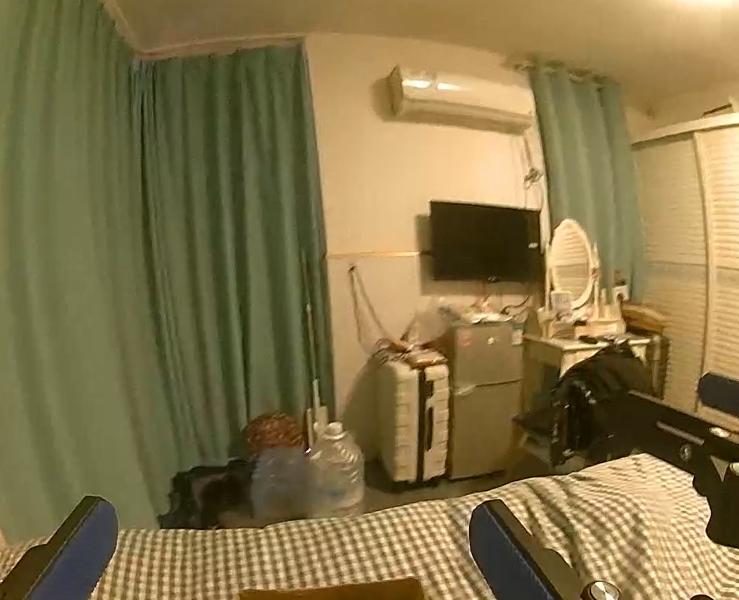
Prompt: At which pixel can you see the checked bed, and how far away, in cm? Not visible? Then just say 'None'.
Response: <170, 599>, 45 centimetres

